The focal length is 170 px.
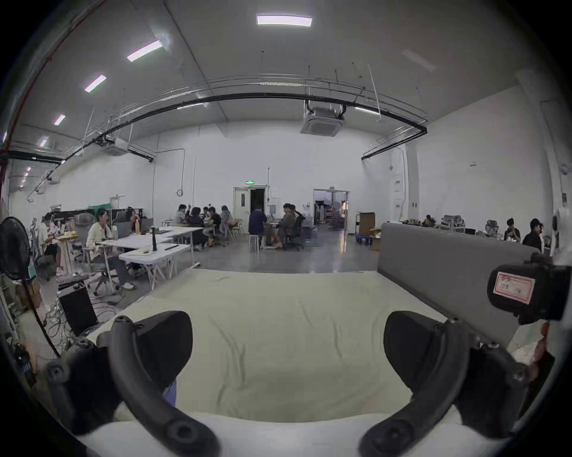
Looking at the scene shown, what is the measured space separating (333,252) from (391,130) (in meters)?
6.760

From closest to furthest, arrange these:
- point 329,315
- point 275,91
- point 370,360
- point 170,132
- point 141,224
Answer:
point 370,360 → point 329,315 → point 141,224 → point 275,91 → point 170,132

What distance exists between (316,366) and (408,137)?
253.82 inches

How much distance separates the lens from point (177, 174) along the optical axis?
6784 mm

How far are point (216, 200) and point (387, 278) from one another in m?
7.207

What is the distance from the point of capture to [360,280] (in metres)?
1.390

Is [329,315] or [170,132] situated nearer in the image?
[329,315]

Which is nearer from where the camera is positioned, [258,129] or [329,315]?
[329,315]

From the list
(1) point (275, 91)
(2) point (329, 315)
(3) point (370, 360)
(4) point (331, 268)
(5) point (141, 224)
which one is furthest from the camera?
(1) point (275, 91)

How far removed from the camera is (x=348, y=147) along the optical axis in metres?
7.136

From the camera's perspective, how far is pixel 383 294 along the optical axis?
1.067 meters

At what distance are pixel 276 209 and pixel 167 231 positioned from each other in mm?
5203

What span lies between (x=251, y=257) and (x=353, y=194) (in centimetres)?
576.0

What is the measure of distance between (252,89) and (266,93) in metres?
2.136

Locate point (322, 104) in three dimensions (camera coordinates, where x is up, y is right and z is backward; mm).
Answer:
(4524, 1327, -5001)

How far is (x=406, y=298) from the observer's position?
0.963 meters

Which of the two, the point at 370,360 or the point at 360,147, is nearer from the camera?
the point at 370,360

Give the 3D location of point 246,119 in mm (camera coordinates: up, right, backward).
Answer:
(5000, -1808, -6569)

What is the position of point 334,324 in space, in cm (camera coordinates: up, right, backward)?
(-51.2, 25.9, -79.7)

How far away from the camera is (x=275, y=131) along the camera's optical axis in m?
6.855

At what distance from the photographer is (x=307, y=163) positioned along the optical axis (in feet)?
23.441

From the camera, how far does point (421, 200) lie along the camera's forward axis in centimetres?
615.8

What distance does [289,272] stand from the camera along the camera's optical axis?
309.6 centimetres
